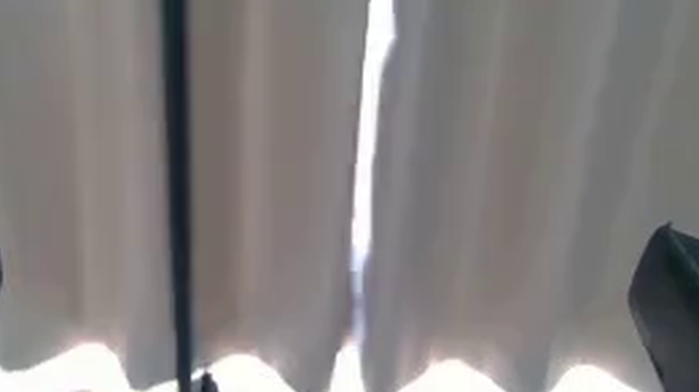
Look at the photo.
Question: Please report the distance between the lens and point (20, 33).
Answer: About 0.859m

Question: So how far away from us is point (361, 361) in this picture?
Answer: About 1.047m

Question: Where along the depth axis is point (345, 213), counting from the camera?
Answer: About 0.947m

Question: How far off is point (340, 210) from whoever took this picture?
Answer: About 0.943m

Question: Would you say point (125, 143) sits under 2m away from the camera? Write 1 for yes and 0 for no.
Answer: 1

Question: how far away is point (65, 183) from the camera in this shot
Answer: About 0.970m

